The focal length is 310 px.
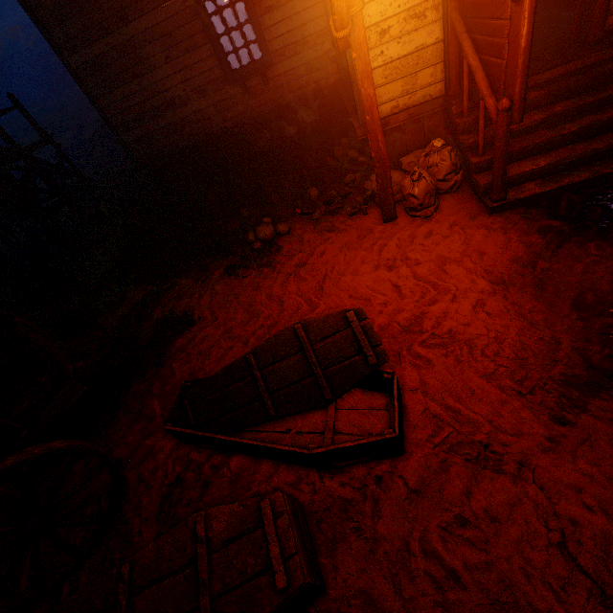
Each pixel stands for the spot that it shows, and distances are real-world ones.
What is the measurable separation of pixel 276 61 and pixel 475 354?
7.91 metres

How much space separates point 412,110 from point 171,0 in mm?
6072

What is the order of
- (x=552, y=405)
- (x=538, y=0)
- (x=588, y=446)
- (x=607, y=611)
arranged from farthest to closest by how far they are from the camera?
(x=538, y=0)
(x=552, y=405)
(x=588, y=446)
(x=607, y=611)

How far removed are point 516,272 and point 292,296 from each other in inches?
94.0

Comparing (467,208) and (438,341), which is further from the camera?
(467,208)

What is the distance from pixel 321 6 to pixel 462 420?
8.41m

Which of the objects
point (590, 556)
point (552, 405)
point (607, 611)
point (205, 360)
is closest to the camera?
point (607, 611)

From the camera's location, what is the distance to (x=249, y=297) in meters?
4.17

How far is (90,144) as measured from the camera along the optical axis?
2069cm

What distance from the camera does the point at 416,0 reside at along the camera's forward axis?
360 centimetres

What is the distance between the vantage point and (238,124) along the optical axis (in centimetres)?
798

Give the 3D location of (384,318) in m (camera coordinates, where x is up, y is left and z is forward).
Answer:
(-0.12, -0.80, 3.12)

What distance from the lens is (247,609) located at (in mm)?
1580

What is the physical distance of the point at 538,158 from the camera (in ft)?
11.9

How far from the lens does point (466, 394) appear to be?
92.6 inches

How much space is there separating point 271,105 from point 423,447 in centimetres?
841

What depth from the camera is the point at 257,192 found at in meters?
6.79

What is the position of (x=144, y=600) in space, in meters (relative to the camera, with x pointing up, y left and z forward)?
(-1.69, 0.94, 1.77)

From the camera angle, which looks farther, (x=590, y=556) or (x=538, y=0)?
(x=538, y=0)

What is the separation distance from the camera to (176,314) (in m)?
4.35

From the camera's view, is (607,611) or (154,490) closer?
(607,611)

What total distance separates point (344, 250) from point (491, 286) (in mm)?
1829

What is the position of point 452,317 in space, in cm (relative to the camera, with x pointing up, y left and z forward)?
(-10, -136, 284)
